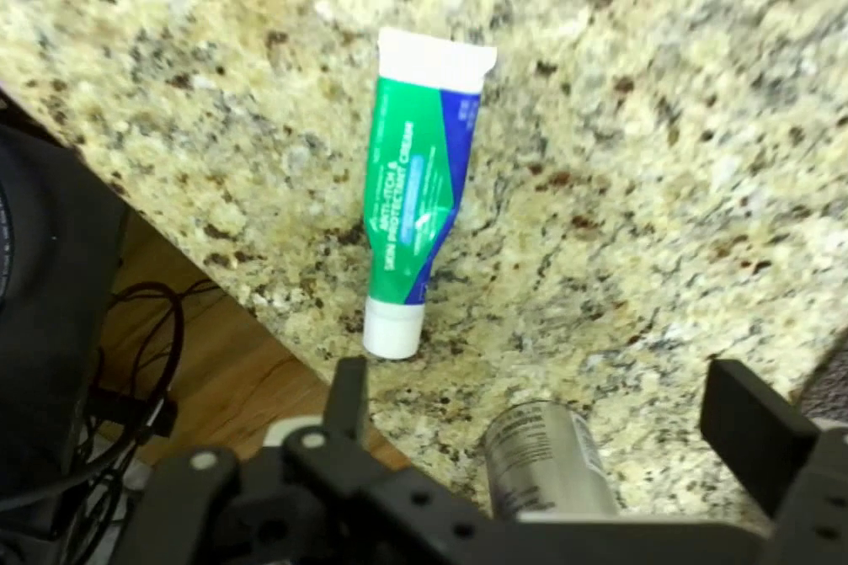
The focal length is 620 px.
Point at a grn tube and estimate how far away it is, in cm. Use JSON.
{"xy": [434, 68], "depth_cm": 20.0}
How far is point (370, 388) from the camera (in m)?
0.284
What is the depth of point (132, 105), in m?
0.214
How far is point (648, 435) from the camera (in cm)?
30.1
